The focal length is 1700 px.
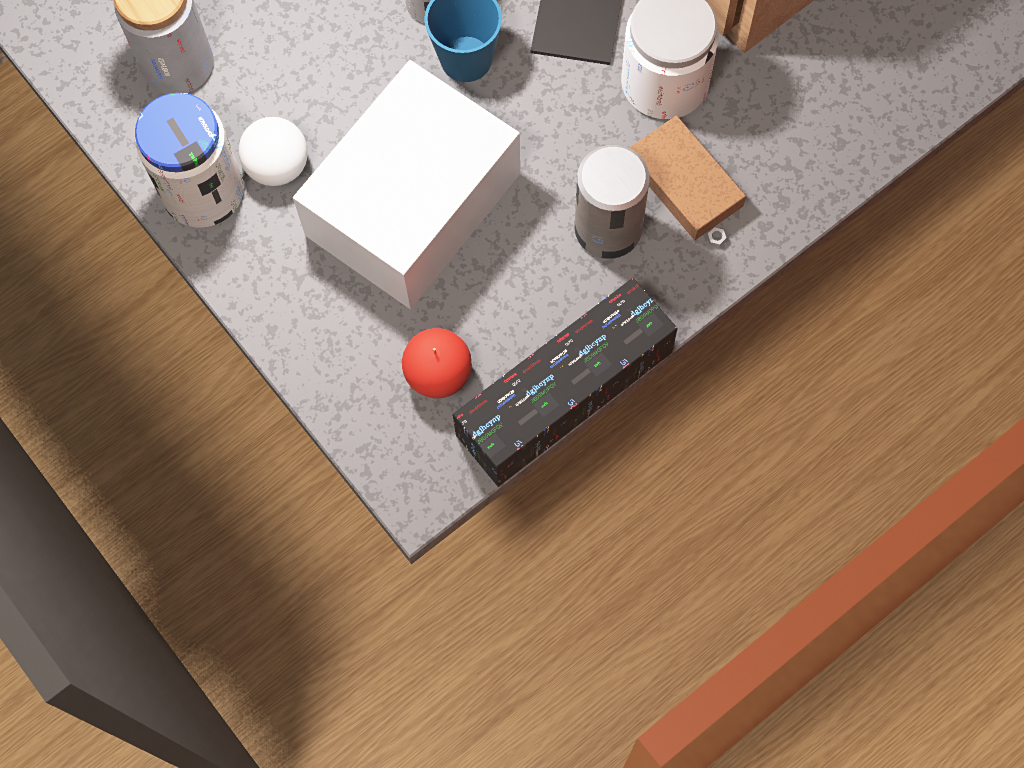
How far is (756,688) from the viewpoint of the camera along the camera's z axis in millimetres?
960

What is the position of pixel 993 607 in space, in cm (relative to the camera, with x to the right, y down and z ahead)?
(62.2, 28.9, 219.6)

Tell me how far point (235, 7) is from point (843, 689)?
1.131 meters

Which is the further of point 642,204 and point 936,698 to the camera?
point 936,698

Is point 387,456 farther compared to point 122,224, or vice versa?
point 122,224

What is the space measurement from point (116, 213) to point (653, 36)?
1052 millimetres

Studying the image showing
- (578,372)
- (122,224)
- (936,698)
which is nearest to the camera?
(578,372)

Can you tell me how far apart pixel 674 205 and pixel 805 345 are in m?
0.721

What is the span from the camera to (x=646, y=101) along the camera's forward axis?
1.667 m

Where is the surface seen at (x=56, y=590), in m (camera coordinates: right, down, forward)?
(-0.389, 0.177, 1.453)

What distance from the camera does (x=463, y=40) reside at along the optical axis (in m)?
1.723

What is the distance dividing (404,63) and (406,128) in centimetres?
15.0

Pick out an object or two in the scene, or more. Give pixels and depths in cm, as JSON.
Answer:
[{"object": "cup", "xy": [464, 33], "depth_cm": 172.0}, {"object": "box", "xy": [409, 183], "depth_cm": 157.9}]

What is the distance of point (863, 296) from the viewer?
2.333 m

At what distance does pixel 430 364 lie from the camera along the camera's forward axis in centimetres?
155.7

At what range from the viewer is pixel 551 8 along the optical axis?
68.17 inches

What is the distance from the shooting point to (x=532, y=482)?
88.84 inches

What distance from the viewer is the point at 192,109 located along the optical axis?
1554 mm
